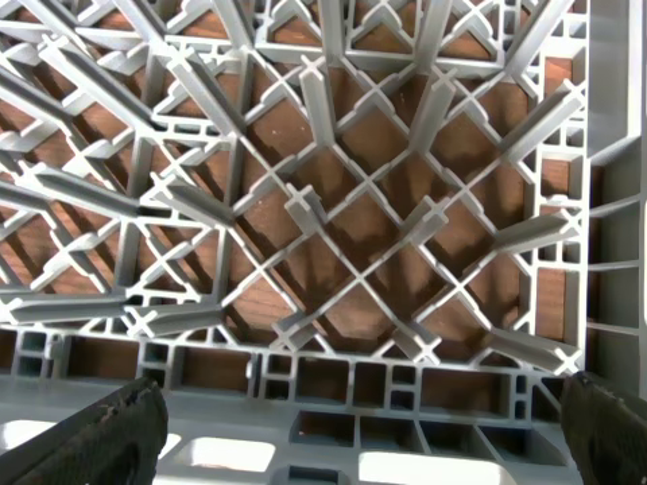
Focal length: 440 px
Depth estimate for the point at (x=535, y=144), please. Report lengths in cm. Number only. 21.8
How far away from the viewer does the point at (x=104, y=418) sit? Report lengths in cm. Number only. 7.7
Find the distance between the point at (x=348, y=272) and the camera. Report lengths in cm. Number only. 25.3
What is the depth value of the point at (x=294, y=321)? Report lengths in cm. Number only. 23.6
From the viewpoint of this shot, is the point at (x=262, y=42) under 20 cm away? no
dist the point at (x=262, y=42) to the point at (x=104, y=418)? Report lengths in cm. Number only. 23.8
